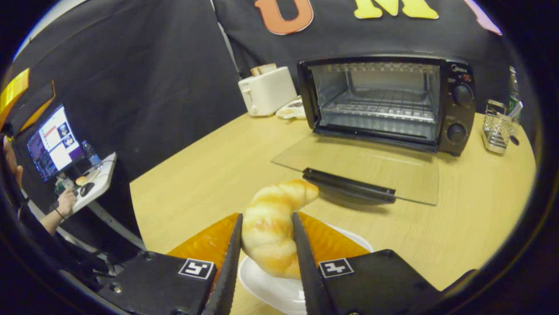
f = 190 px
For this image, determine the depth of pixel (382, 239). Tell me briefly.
Its depth is about 183 mm.
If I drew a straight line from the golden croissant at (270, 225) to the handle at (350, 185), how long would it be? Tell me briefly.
That's roughly 146 mm.
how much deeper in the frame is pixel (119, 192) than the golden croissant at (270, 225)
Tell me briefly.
By about 644 mm.
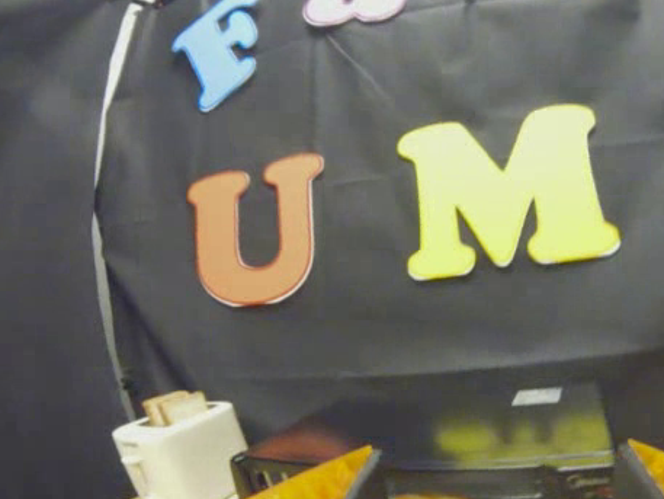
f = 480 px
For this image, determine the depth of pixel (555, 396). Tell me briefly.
Its depth is about 447 mm.
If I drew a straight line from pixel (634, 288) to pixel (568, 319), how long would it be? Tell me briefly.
That's roughly 119 mm.
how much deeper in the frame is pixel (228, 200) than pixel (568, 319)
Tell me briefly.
By about 308 mm.
